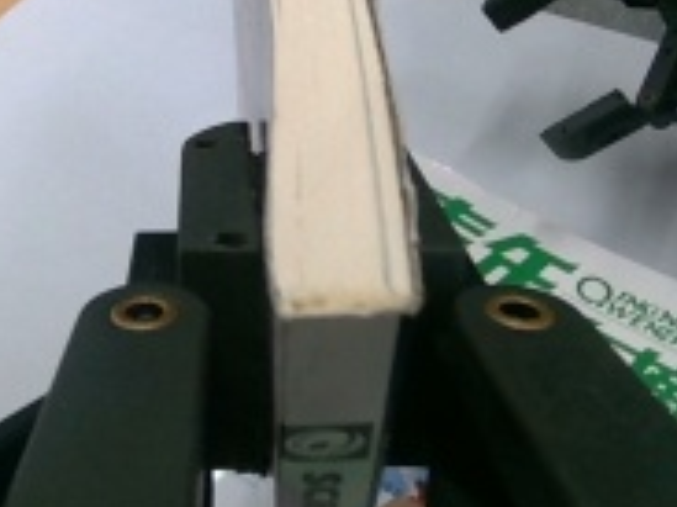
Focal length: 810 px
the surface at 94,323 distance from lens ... 2.8 inches
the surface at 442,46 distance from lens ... 20.4 inches
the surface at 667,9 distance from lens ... 14.8 inches
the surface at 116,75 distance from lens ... 18.6 inches
